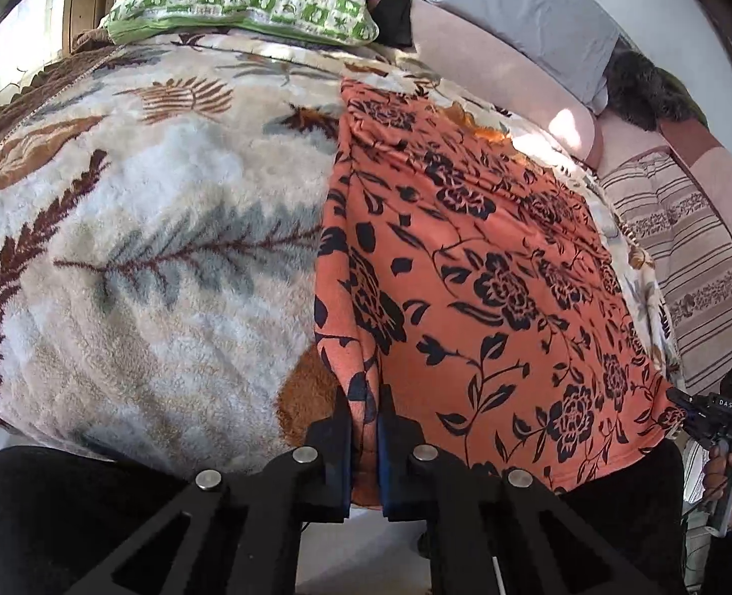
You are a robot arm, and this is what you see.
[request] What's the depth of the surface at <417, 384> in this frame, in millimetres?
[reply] approx. 173 millimetres
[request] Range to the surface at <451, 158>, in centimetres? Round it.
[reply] approx. 32 centimetres
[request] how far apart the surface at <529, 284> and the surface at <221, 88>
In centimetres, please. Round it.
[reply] approx. 39 centimetres
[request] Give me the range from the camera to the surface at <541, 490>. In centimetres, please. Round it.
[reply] approx. 6 centimetres
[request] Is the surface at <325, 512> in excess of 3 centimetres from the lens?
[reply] yes
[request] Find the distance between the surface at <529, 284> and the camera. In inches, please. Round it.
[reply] approx. 10 inches
